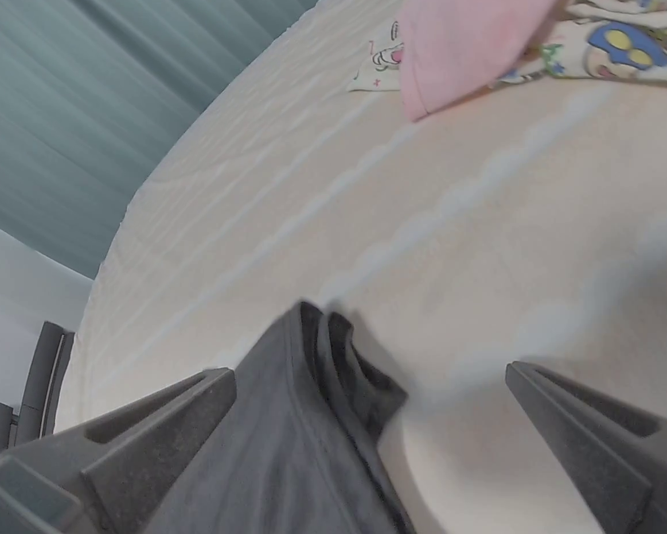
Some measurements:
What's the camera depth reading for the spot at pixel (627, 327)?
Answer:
0.074 m.
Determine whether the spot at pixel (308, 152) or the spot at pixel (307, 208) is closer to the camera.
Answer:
The spot at pixel (307, 208).
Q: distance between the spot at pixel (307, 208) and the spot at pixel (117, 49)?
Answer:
1.523 m.
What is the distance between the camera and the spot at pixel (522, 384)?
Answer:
0.080 m.
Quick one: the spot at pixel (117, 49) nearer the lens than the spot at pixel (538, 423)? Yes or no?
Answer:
No.
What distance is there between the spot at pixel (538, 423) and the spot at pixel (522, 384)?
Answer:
0.013 m.
